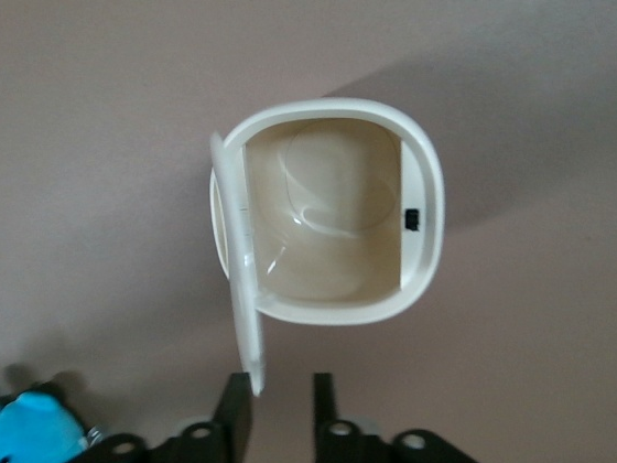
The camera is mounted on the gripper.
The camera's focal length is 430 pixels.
**At which pixel can you see the lid, and how far away, in inches?**
column 238, row 260, 10 in

**How far off is point column 491, row 257 from whoever took this picture? In inches, please. Round it. Answer in a sentence.**
The image puts point column 491, row 257 at a depth of 14 in.

**Say the depth of point column 186, row 173. In inches, please. Round it. Answer in a sentence.**
From the lens, point column 186, row 173 is about 15 in away.

